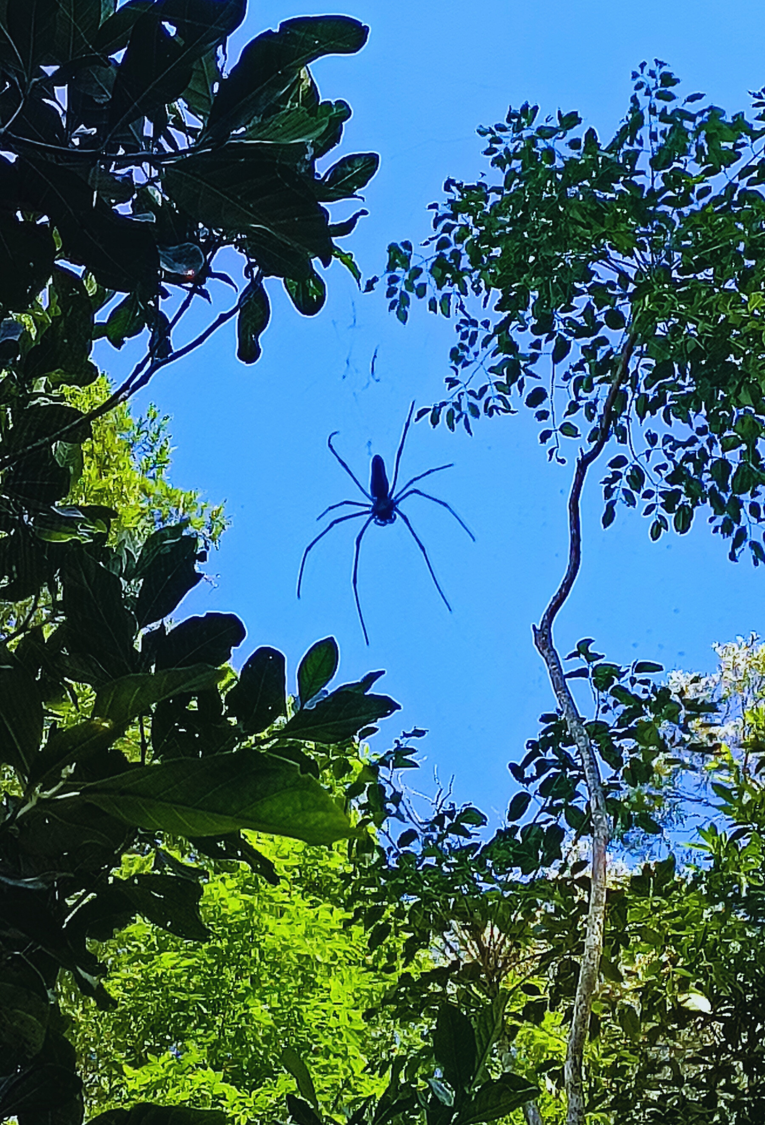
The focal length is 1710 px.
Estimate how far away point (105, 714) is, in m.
1.377
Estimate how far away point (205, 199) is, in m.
1.466
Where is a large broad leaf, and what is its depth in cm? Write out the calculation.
Position in the image: (223, 798)
Edges: (83, 789), (340, 809)
Size in the image = √((340 − 83)² + (809 − 789)²) = 258 px
Physical size ≈ 20.0 cm
Distance = focal length × physical size ÷ size in the image = 1710 × 20.0 ÷ 258 = 132.6 cm
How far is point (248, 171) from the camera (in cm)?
146.1
